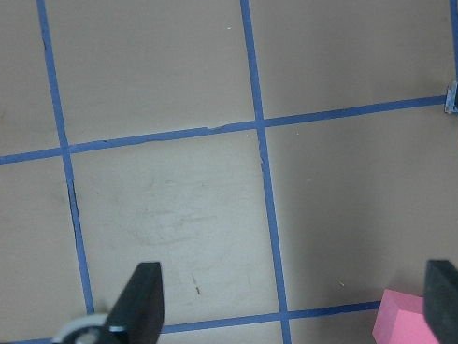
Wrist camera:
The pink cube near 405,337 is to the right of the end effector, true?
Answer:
Yes.
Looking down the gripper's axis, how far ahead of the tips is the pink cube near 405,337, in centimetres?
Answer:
27.8 centimetres.
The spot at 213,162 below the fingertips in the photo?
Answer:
No.
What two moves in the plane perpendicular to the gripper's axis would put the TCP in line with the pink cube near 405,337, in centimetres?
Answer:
Right: 13.7 centimetres, down: 21.1 centimetres.
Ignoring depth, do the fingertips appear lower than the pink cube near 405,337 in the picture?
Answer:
No.
